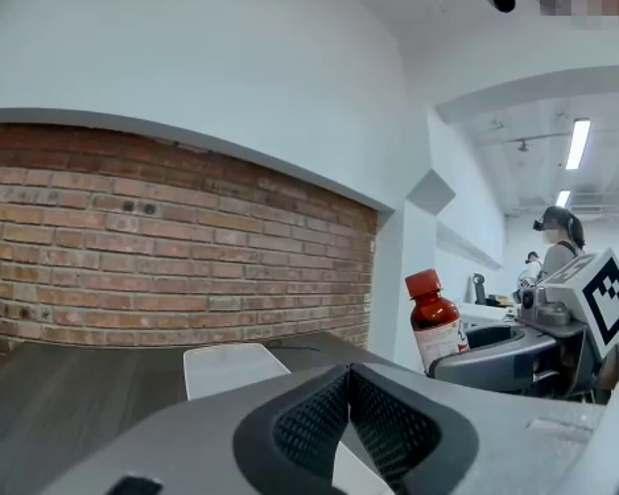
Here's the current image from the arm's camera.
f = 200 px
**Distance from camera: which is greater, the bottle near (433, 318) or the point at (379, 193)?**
the point at (379, 193)

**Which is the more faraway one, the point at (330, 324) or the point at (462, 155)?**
the point at (462, 155)

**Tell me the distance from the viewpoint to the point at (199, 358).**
about 15.9 in

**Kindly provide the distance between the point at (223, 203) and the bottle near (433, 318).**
about 29.5 in

